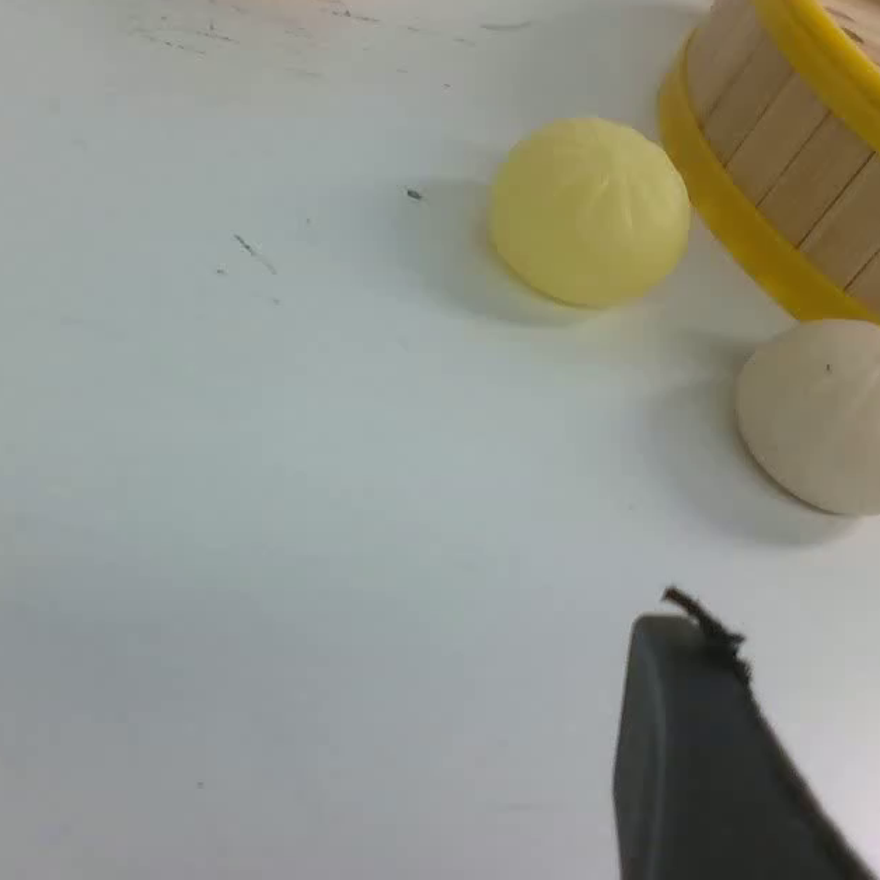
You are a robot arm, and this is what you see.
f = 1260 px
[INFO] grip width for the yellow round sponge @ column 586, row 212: 5.2 cm.
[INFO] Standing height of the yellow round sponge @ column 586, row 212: 4.0 cm.
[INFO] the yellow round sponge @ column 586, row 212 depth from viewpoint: 31.8 cm.
